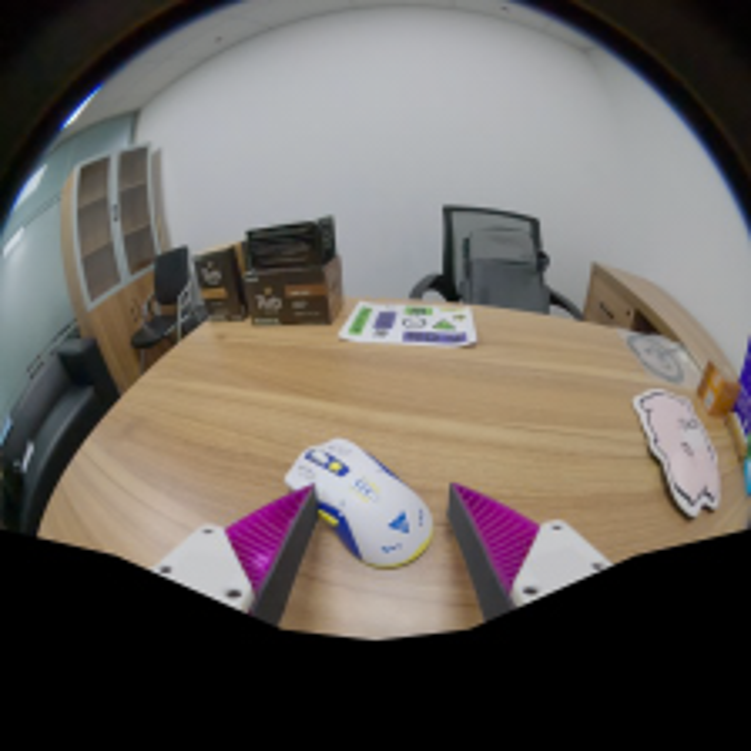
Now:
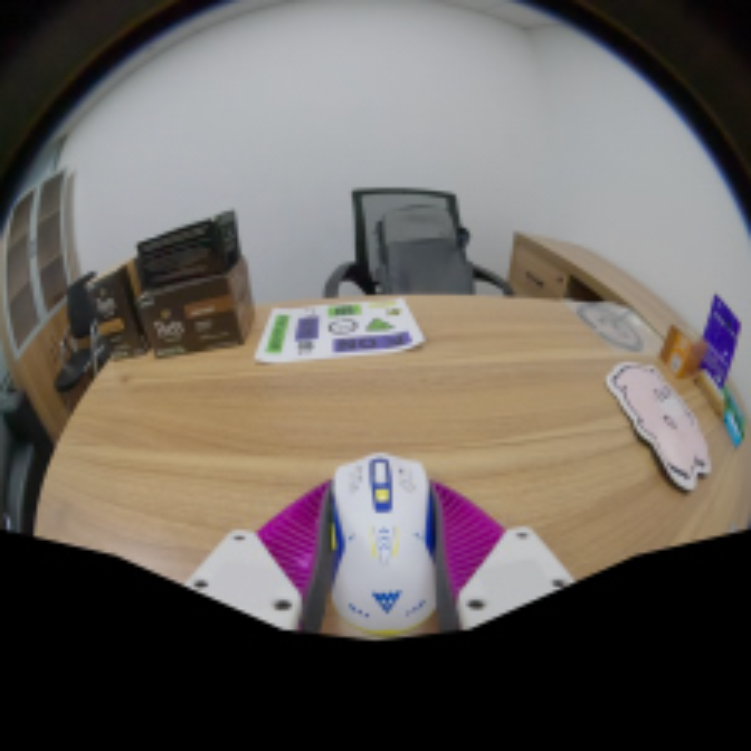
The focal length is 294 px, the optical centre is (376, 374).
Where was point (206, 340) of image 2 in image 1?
[299, 316]
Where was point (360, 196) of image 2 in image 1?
[450, 212]
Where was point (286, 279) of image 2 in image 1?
[377, 282]
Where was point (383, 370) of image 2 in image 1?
[438, 358]
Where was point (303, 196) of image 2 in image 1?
[398, 205]
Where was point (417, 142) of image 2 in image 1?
[505, 164]
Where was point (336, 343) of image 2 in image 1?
[406, 334]
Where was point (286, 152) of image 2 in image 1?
[382, 162]
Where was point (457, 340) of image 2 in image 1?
[507, 345]
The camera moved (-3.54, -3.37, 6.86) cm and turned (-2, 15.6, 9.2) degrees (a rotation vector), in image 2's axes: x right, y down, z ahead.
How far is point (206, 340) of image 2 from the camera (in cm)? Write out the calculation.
In image 1: (299, 316)
Lens distortion: too large to triangulate
Estimated depth ≈ 33.4 cm
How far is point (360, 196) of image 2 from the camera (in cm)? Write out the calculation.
In image 1: (450, 212)
Lens distortion: too large to triangulate
Estimated depth ≈ 98.4 cm
